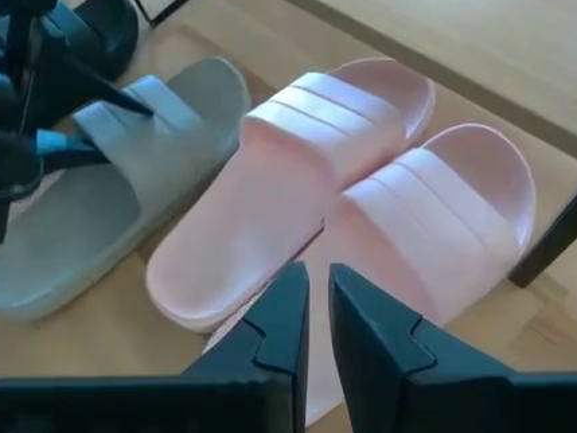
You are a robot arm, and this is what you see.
The range from the camera to the spot at (50, 39) is 0.255 m.
In camera coordinates, the spot at (322, 402) has a depth of 0.249 m.
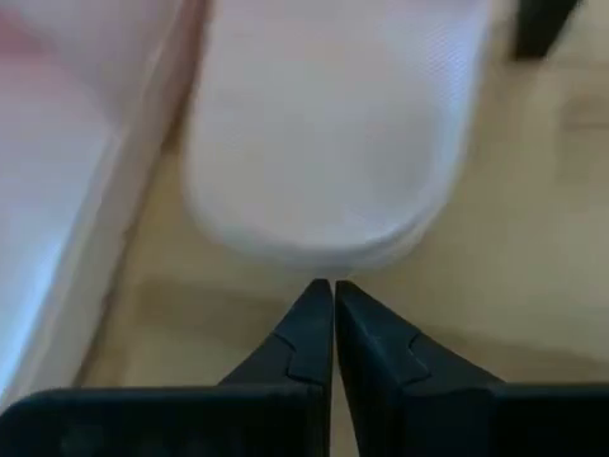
The range from the camera to the spot at (459, 348) is 0.121 m.
In camera coordinates, the spot at (411, 32) has a depth of 0.112 m.
